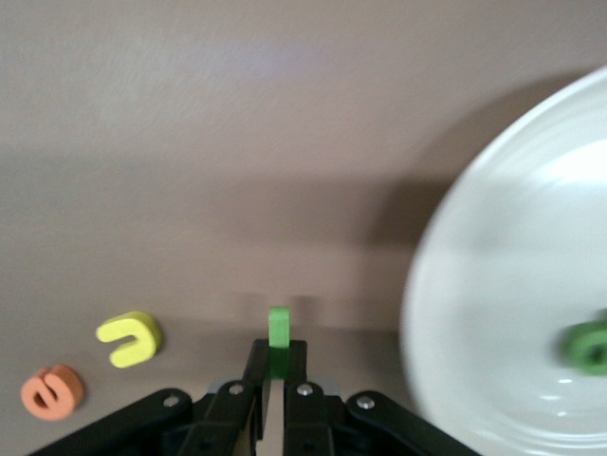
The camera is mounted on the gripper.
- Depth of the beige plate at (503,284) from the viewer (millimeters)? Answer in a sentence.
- The distance between the lens and the beige plate at (503,284) is 165 mm.
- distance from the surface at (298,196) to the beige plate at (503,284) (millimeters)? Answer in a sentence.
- In the real scene, the surface at (298,196) and the beige plate at (503,284) are separated by 101 mm, point to point.
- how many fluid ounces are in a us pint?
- there are 16 us fluid ounces in a us pint.
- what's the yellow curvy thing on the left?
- it looks like a chunky toy letter s.
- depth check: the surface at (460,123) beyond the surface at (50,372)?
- Nope.
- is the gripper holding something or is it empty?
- it's holding a small green piece between its jaws.
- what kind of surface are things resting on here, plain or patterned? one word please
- plain
